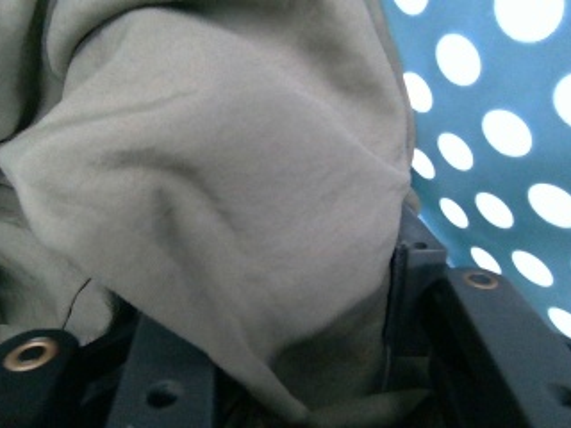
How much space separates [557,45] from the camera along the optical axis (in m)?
0.120

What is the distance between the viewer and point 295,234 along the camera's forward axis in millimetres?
71

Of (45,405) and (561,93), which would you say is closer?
(45,405)

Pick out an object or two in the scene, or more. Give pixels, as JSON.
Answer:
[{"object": "olive cloth", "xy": [207, 205]}]

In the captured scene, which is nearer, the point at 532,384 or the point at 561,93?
the point at 532,384

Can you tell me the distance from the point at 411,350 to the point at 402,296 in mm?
13

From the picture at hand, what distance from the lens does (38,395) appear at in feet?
0.171

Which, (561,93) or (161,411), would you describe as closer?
(161,411)

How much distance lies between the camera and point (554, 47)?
120 millimetres

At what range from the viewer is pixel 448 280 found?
7.4 centimetres

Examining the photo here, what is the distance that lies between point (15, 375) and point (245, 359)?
3.4 centimetres

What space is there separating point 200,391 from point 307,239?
3.2 cm

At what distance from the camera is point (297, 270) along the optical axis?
0.071 metres

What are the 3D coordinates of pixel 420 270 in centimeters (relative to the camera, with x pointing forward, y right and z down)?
(7.7, 2.7, 1.1)

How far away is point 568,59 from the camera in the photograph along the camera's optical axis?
4.73 inches

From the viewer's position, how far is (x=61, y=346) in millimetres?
61

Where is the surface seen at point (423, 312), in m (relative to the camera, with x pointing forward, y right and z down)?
(0.080, 0.029, 0.020)

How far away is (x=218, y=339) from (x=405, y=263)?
0.039m
